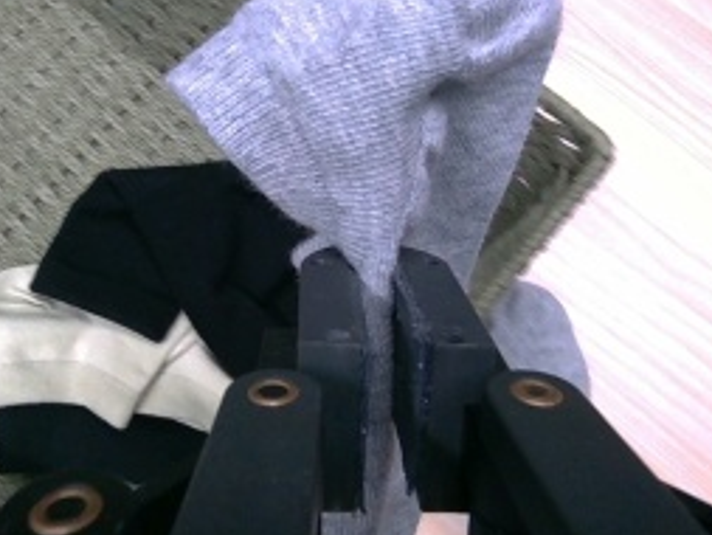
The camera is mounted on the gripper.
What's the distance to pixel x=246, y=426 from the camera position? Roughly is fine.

The range from the camera to pixel x=246, y=426 is 7 cm.

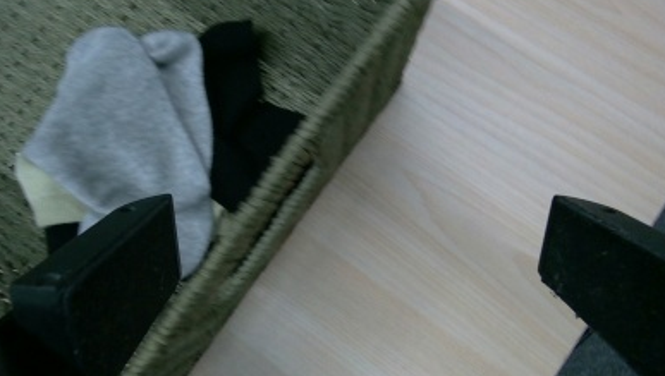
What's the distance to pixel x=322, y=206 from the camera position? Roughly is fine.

The range from the camera to pixel x=322, y=206 is 24 cm.

